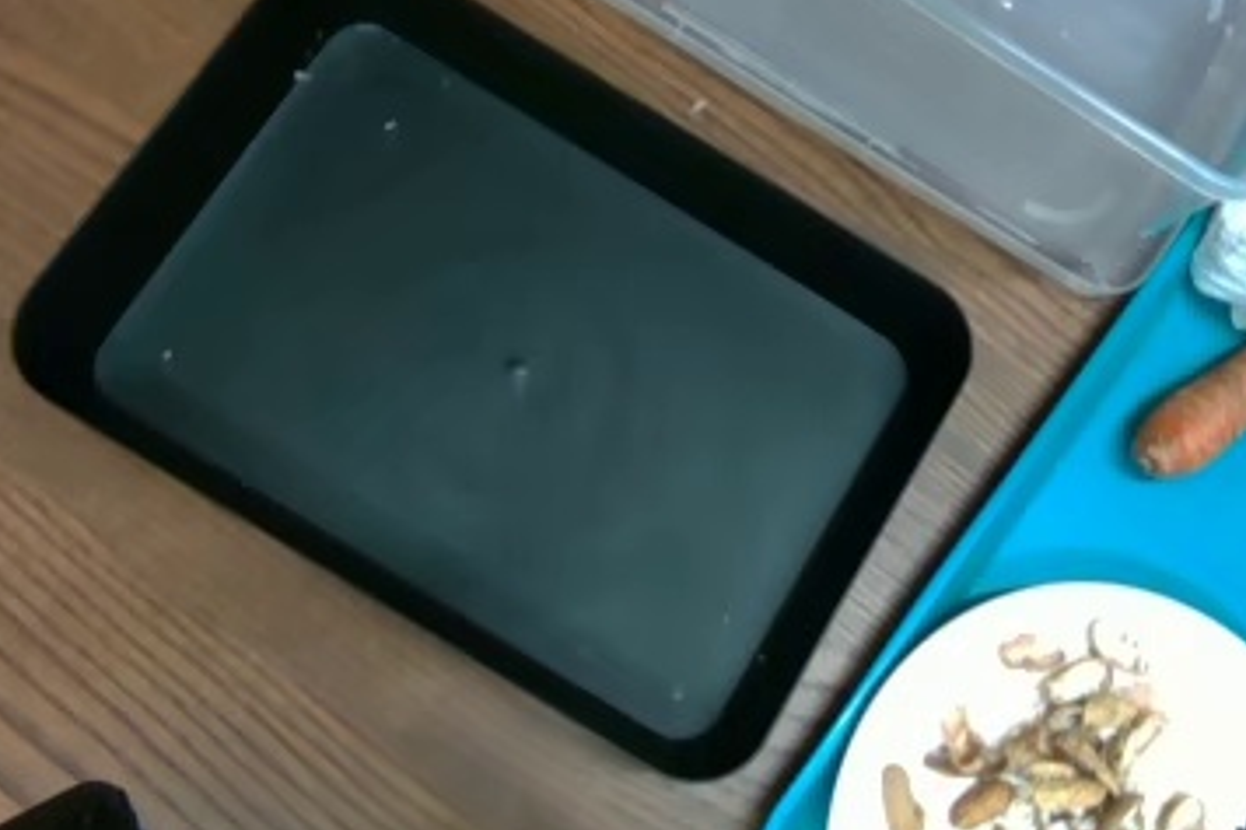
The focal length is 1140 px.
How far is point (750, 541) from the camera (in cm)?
40.0
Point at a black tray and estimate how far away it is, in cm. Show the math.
Location: (428, 302)
Opposite edges: (154, 135), (854, 561)
Span in pixels = sqrt((854 - 154)^2 + (561 - 135)^2) = 819 px
Real span: about 27.5 cm
Depth = focal length * real span / span in pixels = 1140 * 27.5 / 819 = 38.3 cm
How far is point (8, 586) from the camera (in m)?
0.367
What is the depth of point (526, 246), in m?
0.407
